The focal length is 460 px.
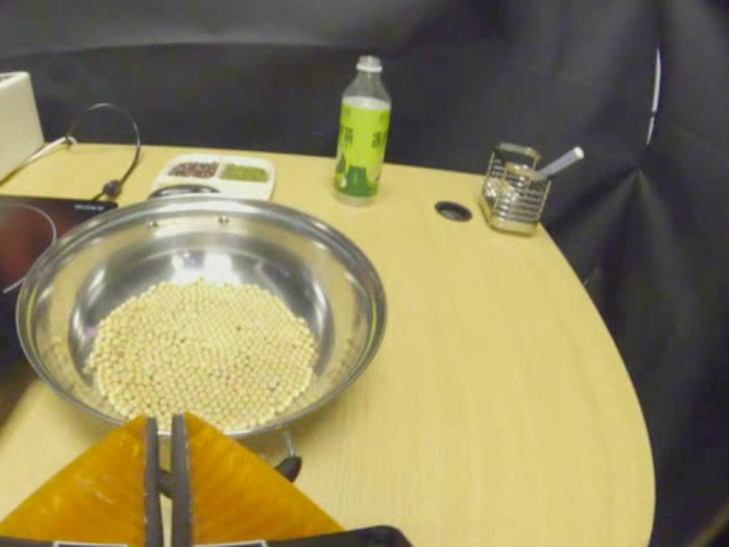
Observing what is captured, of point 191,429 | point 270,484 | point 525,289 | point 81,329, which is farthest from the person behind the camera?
point 525,289

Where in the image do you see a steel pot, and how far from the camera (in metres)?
(203, 292), 0.392 metres

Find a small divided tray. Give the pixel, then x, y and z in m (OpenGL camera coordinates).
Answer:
(212, 175), at (-0.207, 0.156, -0.592)

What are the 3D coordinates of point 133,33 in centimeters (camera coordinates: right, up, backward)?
(-37.5, 50.8, -64.1)

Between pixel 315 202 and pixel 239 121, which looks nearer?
pixel 315 202

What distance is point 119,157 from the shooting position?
0.634m

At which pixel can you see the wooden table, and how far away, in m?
(492, 402), 0.376 m

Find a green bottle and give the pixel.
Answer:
[363, 130]

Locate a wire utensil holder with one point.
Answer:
(511, 189)

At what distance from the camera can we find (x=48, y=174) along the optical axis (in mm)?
554

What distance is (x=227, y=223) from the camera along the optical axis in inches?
16.20

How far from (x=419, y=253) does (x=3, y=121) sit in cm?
63.4

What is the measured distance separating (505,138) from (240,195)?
0.603 meters

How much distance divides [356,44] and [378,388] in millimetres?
670

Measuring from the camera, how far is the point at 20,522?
2.52 inches

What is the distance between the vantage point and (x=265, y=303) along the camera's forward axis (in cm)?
40.0

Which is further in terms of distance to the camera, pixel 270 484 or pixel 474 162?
pixel 474 162

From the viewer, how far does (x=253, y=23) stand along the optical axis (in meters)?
0.682

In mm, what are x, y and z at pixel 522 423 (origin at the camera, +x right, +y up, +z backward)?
(150, -140, -361)

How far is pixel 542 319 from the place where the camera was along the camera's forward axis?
1.576 ft

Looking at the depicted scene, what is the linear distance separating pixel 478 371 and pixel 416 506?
154 millimetres

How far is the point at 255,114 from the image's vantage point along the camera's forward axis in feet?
2.564
